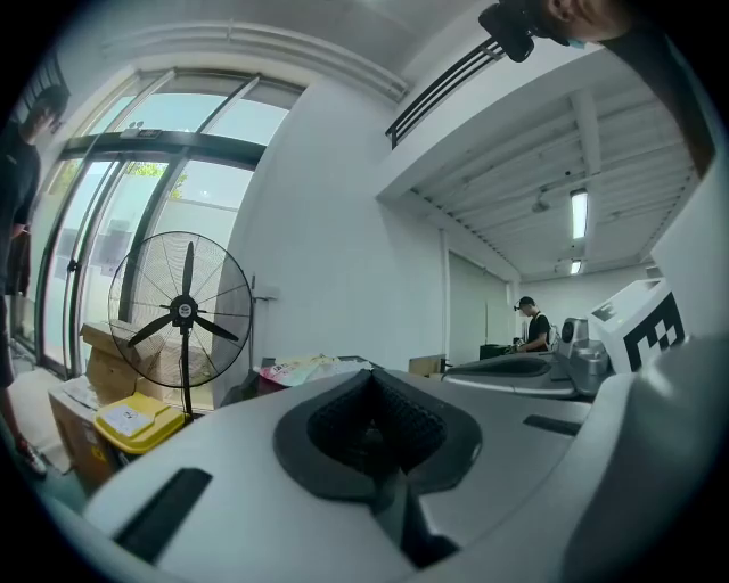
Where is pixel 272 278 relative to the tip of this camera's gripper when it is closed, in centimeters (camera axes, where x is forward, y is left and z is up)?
(96.9, 64.7, 13.4)

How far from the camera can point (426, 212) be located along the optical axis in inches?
78.19

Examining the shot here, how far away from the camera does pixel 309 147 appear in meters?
1.289

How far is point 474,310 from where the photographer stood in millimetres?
2839

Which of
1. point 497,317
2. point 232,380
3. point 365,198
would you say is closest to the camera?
point 232,380

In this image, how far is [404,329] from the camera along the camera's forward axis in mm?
1661

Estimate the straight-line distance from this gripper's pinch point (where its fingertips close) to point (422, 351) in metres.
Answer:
1.862

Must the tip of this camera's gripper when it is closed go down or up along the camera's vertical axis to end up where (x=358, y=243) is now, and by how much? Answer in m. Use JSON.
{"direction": "up", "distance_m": 0.467}

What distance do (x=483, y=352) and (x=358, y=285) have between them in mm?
2266

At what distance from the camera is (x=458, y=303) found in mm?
2535

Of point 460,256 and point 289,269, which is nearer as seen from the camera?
point 289,269

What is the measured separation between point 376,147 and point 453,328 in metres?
2.697

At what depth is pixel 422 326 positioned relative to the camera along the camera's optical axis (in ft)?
5.901

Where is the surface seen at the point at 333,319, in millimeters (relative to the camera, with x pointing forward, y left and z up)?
(1281, 258, -222)

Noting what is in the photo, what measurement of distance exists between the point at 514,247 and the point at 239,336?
4.403 metres

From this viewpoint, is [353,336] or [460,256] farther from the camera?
[460,256]

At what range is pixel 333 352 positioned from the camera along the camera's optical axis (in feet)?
4.104

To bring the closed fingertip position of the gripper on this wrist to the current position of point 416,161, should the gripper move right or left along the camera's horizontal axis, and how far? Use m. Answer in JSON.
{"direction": "right", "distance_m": 0.409}

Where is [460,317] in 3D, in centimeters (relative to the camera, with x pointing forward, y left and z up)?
(254.1, -149.9, -43.1)

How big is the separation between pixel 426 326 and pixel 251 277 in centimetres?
172.4

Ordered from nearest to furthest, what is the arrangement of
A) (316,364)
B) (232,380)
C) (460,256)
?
(316,364), (232,380), (460,256)

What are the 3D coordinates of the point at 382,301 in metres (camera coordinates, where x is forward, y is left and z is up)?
(1.542, -0.136, -0.099)

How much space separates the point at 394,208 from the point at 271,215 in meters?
1.248

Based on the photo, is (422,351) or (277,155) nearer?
(277,155)

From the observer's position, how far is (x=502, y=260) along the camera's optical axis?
3418 millimetres

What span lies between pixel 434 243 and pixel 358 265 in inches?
47.96

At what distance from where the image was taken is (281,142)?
115.3 cm
